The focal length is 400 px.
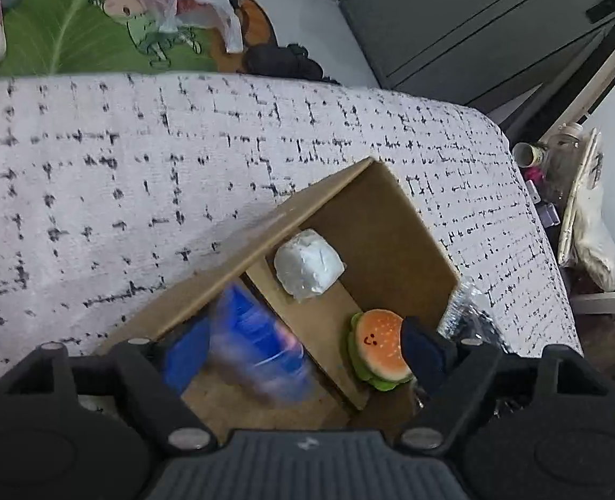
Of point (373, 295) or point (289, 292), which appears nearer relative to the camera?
point (289, 292)

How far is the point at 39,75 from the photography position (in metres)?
0.600

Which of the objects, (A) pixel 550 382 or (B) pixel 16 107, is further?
(B) pixel 16 107

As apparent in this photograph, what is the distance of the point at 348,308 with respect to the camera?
0.305m

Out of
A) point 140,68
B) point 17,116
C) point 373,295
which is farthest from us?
point 140,68

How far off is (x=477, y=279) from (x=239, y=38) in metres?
0.837

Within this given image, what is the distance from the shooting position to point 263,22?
1.090 metres

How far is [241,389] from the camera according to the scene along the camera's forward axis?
0.756 feet

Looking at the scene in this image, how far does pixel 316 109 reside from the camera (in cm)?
35.8

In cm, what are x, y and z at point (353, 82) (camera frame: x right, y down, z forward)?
(16.5, -59.6, 132.3)

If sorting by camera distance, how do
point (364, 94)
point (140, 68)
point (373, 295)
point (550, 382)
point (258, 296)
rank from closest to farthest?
point (550, 382), point (258, 296), point (373, 295), point (364, 94), point (140, 68)

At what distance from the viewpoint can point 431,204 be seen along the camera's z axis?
44.9cm

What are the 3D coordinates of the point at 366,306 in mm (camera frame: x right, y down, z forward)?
(47, 44, 309)

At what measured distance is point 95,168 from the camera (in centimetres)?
20.8

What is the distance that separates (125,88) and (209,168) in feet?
0.272

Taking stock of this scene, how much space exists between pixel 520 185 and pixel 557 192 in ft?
0.815

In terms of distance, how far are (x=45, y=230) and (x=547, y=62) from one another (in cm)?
133.3

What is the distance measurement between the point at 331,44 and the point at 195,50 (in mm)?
631

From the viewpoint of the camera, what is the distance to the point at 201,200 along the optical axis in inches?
10.08

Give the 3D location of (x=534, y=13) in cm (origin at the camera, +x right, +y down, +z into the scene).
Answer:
(73.7, -75.0, 96.1)

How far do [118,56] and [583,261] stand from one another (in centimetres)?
119.1

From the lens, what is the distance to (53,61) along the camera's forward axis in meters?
0.627

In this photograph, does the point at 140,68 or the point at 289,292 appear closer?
the point at 289,292
